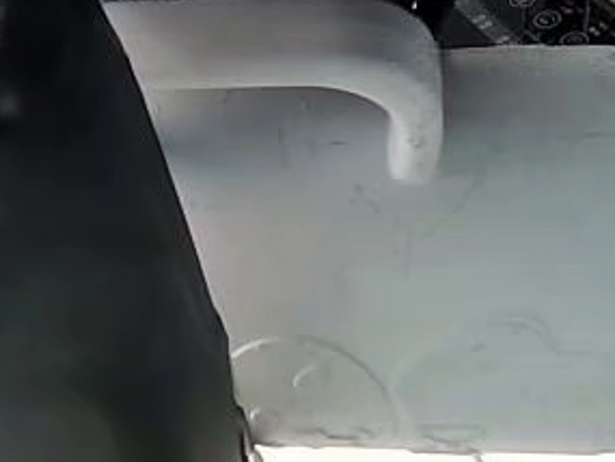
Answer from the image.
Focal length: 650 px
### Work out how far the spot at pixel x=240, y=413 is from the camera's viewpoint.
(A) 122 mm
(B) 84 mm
B

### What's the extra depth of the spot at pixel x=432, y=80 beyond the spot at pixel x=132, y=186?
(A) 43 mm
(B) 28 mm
B

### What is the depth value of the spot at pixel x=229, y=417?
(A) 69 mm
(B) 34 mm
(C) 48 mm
A

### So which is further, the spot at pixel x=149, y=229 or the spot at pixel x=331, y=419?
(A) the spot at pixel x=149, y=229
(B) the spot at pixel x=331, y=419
B

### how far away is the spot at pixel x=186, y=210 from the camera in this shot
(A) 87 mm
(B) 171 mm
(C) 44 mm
A

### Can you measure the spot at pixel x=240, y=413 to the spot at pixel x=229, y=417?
15 mm

